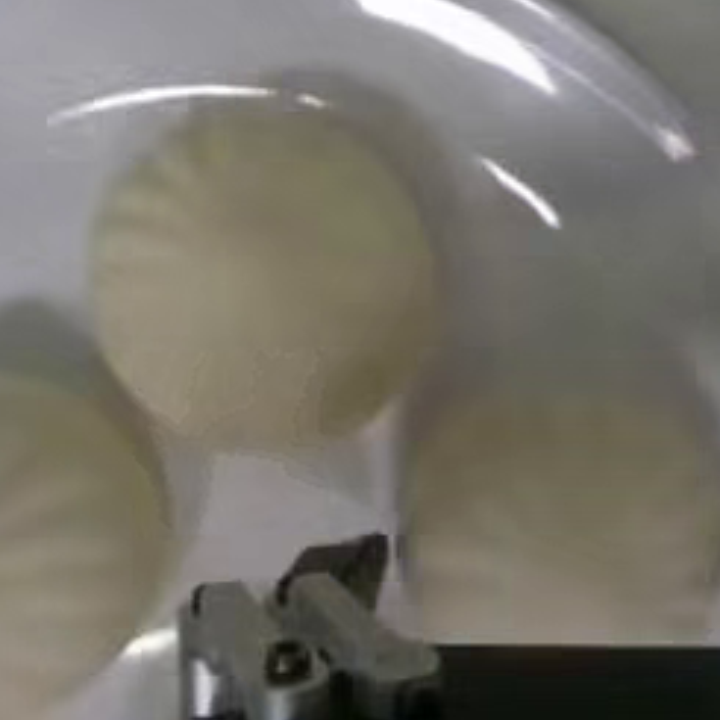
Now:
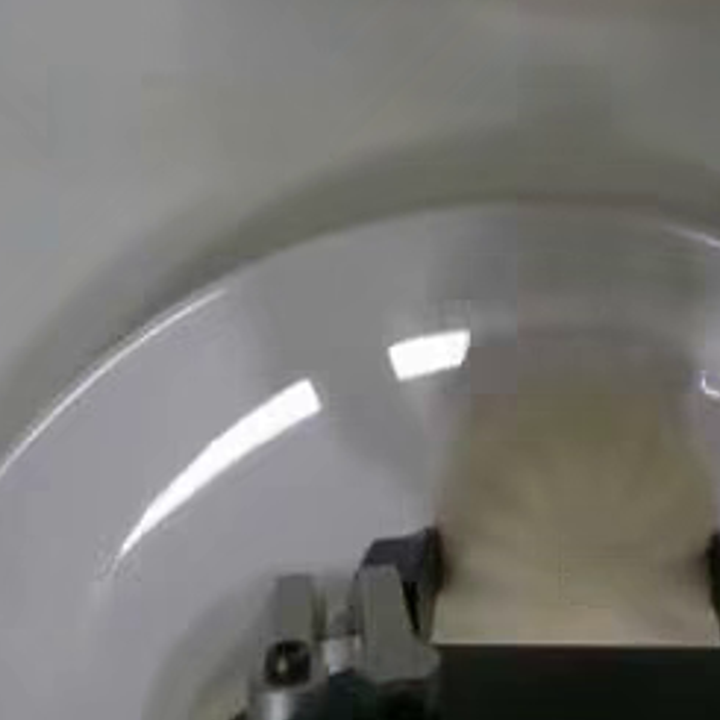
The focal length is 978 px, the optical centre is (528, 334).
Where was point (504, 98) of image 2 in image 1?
out of view
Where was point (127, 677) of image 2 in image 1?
out of view
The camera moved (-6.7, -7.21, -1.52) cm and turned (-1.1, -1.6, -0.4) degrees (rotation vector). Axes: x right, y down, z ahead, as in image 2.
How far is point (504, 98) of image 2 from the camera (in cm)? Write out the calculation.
Same point in image 1: out of view, so can't triangulate
Depth by eye: about 26.1 cm
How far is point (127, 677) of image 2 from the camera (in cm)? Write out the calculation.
Same point in image 1: out of view, so can't triangulate
Depth by eye: about 23.4 cm
